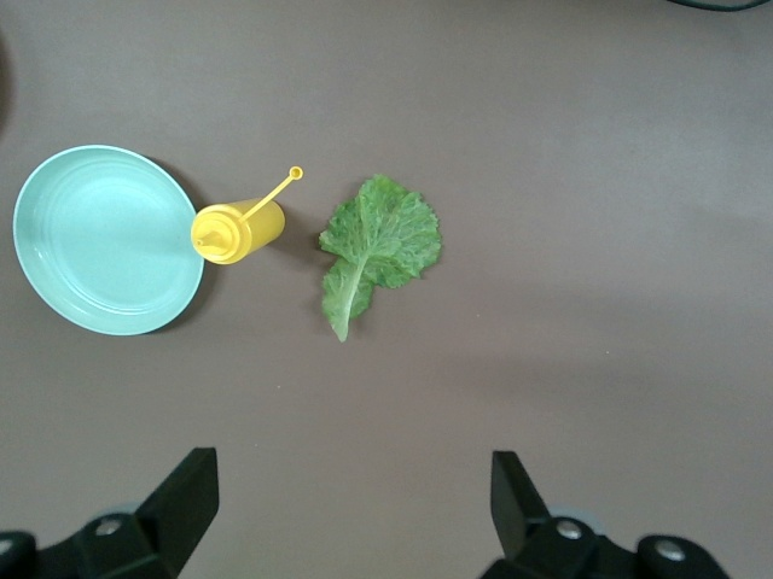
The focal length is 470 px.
Q1. Relative to the gripper, is the yellow squeeze bottle on the left? (Y/N)
A1. Y

Q2. Report the distance the yellow squeeze bottle lies ahead of the fingertips along the gripper's heading.
A2. Close to 199 millimetres.

Q3. Give the vertical distance between the gripper's pointing direction and the yellow squeeze bottle in the hand-mounted camera view.
A3. Target offset 84 millimetres up.

